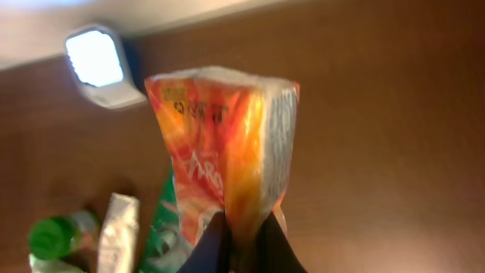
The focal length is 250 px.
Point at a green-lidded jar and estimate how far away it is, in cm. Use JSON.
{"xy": [63, 234], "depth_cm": 38.7}
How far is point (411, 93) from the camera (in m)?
0.394
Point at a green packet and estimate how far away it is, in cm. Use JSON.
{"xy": [167, 250], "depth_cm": 41.9}
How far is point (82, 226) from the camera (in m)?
0.424
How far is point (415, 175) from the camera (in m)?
0.375
